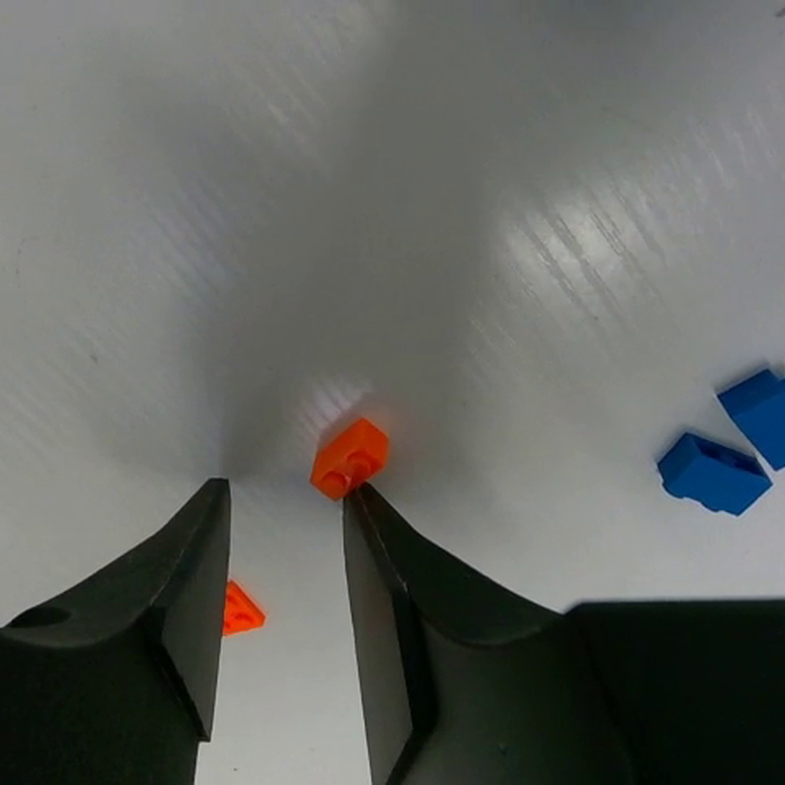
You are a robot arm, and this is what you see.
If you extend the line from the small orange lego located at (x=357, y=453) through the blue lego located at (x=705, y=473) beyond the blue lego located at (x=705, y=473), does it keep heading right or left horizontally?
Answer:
right
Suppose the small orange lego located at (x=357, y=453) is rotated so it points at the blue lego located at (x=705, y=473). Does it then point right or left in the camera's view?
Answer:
right
